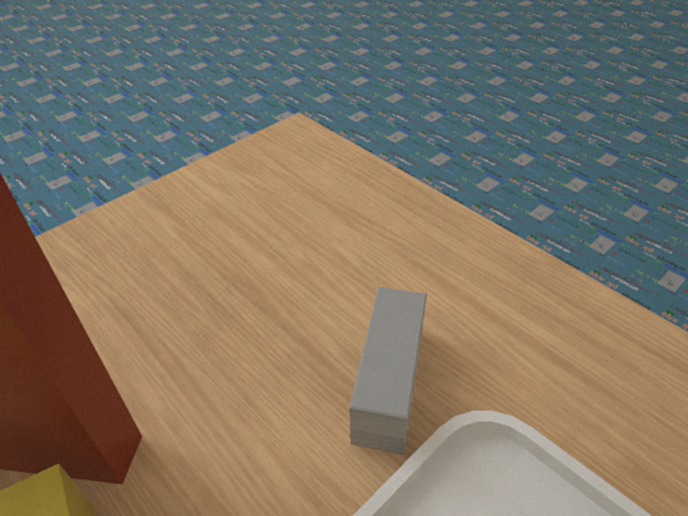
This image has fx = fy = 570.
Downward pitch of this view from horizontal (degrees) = 44
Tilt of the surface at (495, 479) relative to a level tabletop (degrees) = 0
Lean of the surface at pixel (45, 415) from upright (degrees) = 0
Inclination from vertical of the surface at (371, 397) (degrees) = 90
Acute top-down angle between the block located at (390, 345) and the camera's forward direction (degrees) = 13
